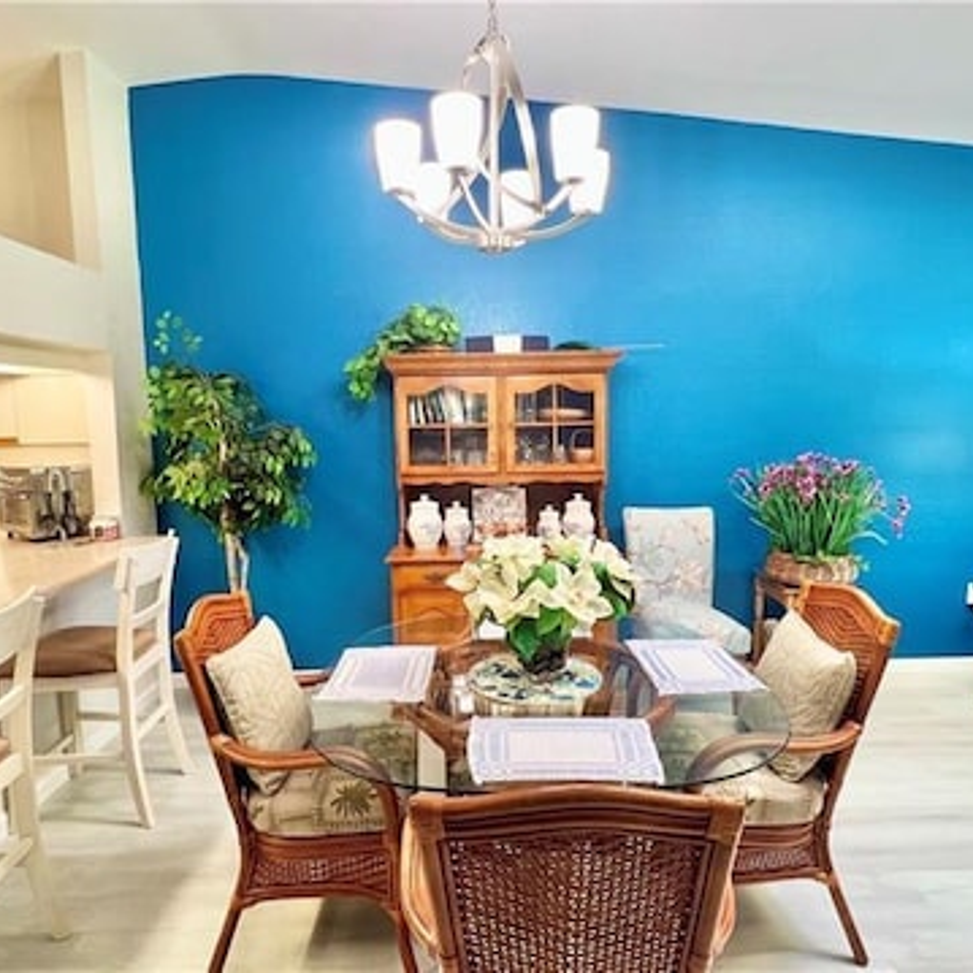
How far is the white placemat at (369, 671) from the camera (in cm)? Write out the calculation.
Opposite edges: (329, 675), (434, 674)
Physical size ≈ 29.3 cm
Size in the image = √((434 - 329)² + (675 - 674)²) = 105 px
Focal length ≈ 780 px
Distance = focal length × physical size / size in the image = 780 × 29.3 / 105 = 217.7 cm
